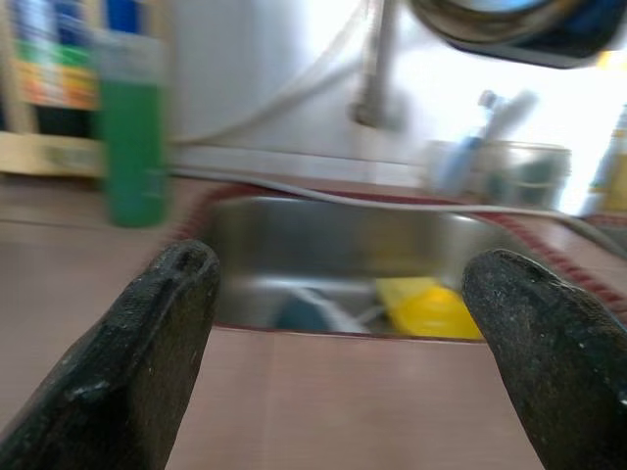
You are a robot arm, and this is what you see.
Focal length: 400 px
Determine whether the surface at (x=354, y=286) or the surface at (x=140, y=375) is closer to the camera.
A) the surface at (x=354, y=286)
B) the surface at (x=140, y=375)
B
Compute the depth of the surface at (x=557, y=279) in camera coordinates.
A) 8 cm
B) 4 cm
A
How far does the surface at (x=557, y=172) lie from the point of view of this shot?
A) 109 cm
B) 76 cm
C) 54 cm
C
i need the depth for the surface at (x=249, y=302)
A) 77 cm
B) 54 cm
B
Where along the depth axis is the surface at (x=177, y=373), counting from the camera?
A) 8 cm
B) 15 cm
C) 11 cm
A
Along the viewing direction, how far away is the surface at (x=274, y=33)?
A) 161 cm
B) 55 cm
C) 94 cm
B
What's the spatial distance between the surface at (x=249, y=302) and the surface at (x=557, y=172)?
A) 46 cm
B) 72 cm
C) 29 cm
A
